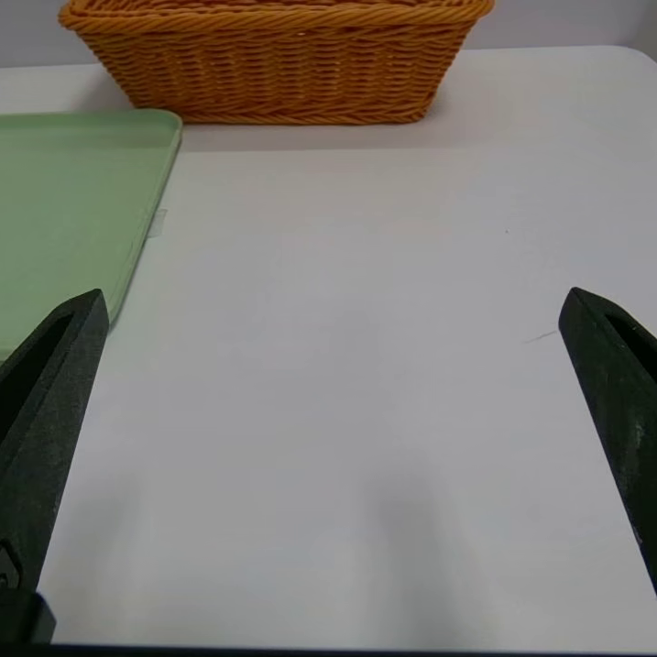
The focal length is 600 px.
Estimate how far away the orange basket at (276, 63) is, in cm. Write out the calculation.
Physical size ≈ 24.0 cm
Opposite edges: (102, 62), (452, 62)
Apparent size = 452 - 102 = 350 px
Depth = focal length · physical size / apparent size = 600 · 24.0 / 350 = 41.1 cm
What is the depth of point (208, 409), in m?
0.242
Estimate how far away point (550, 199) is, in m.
0.352
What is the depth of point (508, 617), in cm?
17.6
